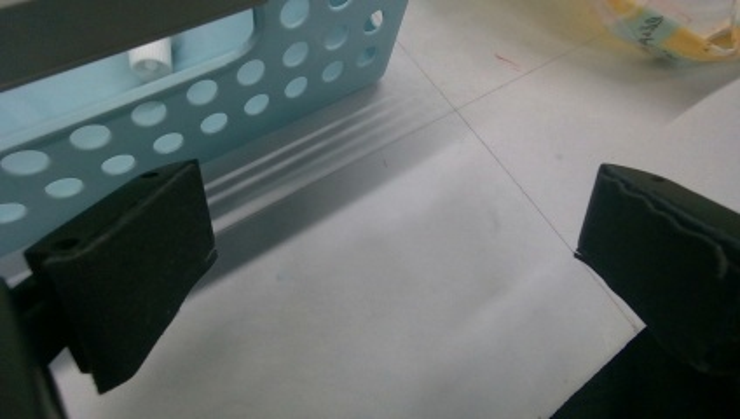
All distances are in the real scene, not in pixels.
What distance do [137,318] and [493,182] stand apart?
0.419 ft

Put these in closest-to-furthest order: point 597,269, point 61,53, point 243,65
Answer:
point 61,53
point 597,269
point 243,65

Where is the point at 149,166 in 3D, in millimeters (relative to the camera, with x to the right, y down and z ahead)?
(-69, -13, 118)

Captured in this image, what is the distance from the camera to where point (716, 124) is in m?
0.180

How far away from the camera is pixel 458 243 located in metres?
0.139

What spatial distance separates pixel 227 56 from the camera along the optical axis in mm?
102

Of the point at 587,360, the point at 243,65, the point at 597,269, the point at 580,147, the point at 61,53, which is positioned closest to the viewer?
the point at 61,53

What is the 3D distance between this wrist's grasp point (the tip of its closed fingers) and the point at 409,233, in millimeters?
34

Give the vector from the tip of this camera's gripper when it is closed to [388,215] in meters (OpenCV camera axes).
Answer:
(0.002, 0.007, 0.032)

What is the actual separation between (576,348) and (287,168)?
0.120 m

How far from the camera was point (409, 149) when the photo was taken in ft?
0.499

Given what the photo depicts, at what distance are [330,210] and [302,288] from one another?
0.030 metres

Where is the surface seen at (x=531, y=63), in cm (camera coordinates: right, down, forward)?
(7.7, -7.0, 18.1)

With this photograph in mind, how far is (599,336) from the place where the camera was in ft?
0.431

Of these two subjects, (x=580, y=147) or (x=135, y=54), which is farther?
(x=580, y=147)

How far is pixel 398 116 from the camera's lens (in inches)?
6.22

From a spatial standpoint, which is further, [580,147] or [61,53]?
[580,147]

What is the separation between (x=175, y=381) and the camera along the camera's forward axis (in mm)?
109

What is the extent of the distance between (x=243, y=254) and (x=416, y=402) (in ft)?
0.239

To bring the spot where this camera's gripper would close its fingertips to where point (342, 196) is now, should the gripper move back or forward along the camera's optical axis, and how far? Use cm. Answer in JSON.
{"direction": "forward", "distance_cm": 3.2}

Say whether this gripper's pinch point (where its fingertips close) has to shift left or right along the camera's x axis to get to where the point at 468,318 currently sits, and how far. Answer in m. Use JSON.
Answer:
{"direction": "right", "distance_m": 0.029}

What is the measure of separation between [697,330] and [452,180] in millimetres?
94

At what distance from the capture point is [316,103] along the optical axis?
0.486ft

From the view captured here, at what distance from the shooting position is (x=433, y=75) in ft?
0.555

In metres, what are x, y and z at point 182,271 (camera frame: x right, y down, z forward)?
(-0.038, 0.012, 0.076)

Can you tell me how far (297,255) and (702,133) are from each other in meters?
0.194
